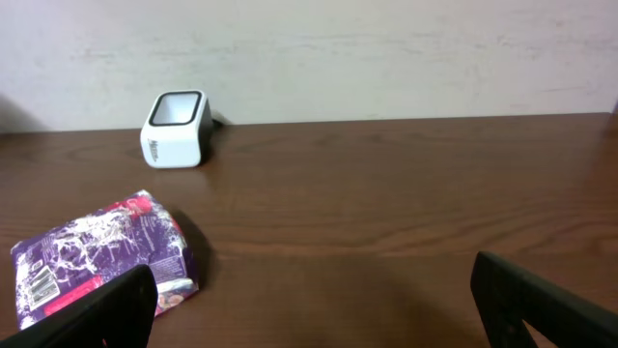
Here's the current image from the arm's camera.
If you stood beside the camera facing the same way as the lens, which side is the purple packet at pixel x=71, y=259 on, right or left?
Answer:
left
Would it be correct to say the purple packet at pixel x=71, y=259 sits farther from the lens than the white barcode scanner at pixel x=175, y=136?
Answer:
no
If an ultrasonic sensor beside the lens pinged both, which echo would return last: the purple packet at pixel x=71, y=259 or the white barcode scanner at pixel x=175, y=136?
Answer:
the white barcode scanner
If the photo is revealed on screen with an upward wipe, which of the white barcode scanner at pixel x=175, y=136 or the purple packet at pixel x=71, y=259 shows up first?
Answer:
the purple packet
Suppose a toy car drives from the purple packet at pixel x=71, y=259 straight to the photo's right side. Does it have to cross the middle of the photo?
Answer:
yes
